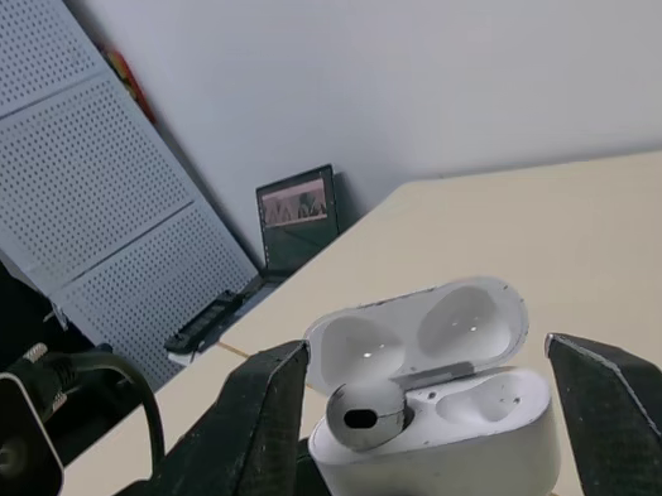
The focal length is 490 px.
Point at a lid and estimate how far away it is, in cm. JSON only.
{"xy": [450, 331], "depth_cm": 11.3}
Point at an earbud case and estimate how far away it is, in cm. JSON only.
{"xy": [478, 454], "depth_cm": 9.7}
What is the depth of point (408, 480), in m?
0.101
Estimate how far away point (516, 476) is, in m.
0.099
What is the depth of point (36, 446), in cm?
12.9
